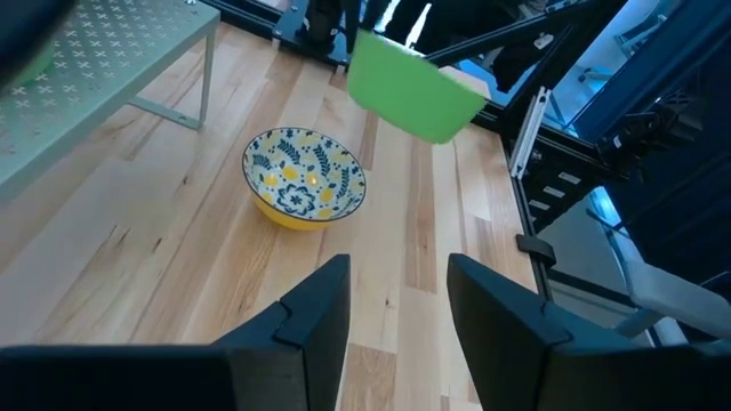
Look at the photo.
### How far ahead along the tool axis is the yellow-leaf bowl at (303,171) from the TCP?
11.8 inches

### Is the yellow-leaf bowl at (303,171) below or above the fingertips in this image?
above

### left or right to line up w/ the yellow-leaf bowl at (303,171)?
left

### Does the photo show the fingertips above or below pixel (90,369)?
above

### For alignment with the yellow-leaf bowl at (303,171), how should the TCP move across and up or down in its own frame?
left: 3.2 inches, down: 1.8 inches

